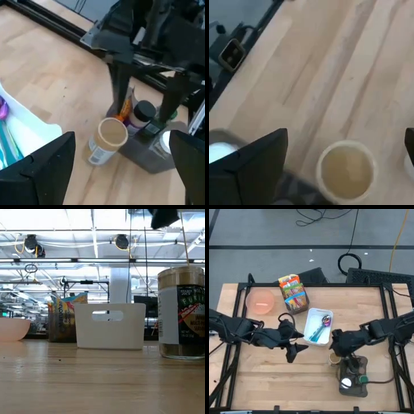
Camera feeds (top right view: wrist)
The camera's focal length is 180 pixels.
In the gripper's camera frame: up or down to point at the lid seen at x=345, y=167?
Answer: down
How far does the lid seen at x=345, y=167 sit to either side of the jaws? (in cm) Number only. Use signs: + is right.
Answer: +0.7
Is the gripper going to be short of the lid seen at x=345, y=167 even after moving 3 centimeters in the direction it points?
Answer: yes
